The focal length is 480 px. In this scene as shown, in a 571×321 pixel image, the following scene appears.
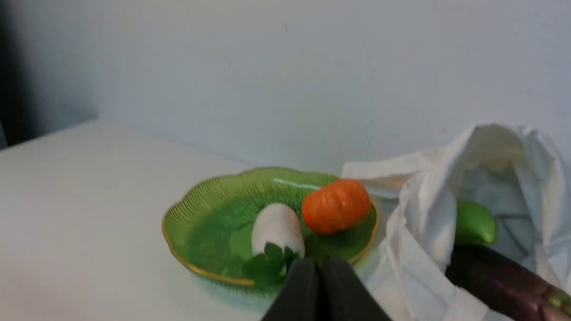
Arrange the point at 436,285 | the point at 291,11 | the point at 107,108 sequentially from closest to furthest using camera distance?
1. the point at 436,285
2. the point at 291,11
3. the point at 107,108

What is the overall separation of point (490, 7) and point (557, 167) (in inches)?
6.31

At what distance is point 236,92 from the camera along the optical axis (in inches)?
25.36

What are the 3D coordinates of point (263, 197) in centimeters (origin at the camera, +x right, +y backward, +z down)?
(-2.6, -56.5, 4.4)

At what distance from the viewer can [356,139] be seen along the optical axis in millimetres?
575

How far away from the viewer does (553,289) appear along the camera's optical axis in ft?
1.332

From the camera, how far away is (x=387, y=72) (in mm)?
519

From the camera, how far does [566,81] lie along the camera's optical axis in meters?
0.432

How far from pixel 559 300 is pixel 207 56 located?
49.0 cm

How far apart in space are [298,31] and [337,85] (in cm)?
7.7

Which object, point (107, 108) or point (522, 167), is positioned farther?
point (107, 108)

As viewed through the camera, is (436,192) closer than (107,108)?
Yes

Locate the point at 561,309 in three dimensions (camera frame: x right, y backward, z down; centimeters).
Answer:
(22.7, -38.9, 12.3)

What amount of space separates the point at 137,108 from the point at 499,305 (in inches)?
23.16

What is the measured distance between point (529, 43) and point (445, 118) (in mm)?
107

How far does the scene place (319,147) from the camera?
2.003ft

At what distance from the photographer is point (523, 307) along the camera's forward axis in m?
0.396

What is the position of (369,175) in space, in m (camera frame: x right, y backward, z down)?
(0.100, -0.565, 0.018)

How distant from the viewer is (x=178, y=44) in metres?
0.667

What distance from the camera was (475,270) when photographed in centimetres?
43.7

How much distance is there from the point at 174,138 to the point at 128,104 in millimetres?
101

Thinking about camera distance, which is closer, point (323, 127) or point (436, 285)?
point (436, 285)

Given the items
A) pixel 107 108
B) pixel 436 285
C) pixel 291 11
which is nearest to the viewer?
pixel 436 285
